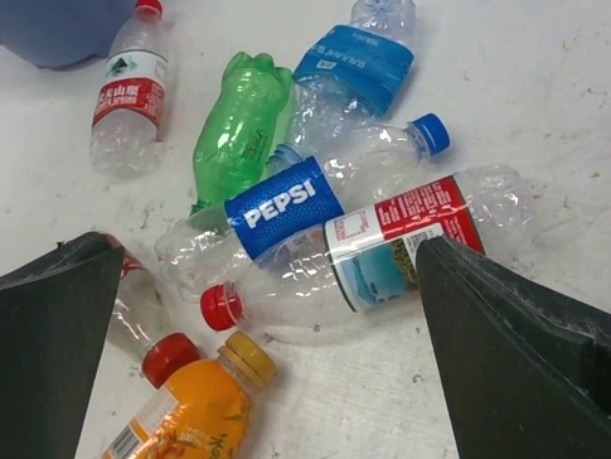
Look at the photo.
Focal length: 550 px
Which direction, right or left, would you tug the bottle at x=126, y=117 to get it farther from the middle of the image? left
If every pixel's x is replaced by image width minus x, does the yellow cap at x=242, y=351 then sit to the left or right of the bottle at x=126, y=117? left
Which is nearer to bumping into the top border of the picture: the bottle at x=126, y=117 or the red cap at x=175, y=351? the bottle
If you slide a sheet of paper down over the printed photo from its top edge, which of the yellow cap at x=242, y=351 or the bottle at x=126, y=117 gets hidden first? the bottle
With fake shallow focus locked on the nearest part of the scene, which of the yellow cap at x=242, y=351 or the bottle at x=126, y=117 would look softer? the bottle
